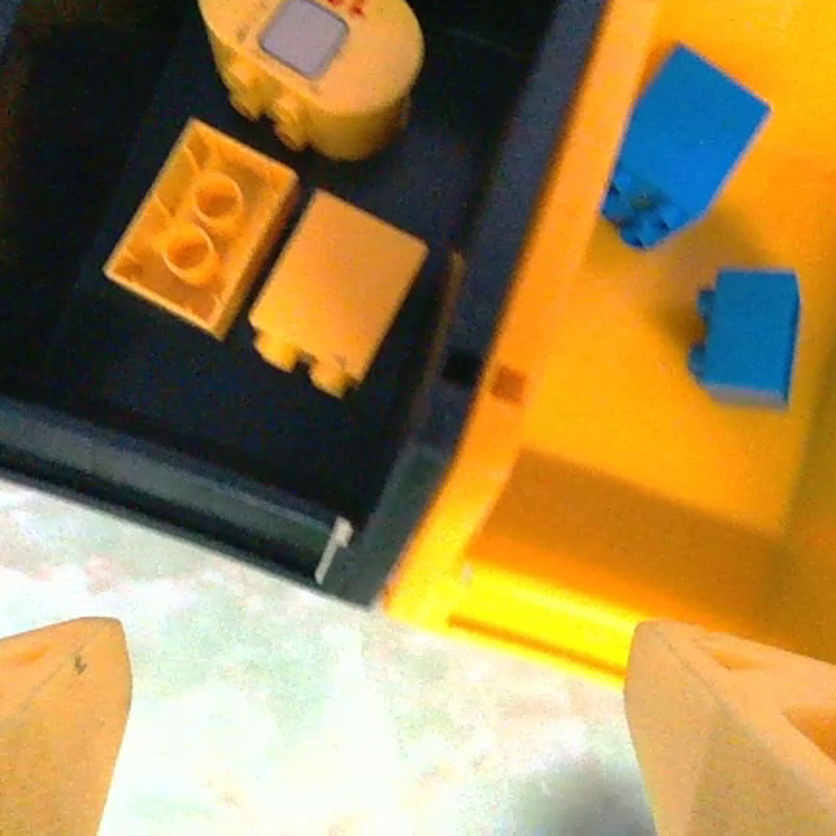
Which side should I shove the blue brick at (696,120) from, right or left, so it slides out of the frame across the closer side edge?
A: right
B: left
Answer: B
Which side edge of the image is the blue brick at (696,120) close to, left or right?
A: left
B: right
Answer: B
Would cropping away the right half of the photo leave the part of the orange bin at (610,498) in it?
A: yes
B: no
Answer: B
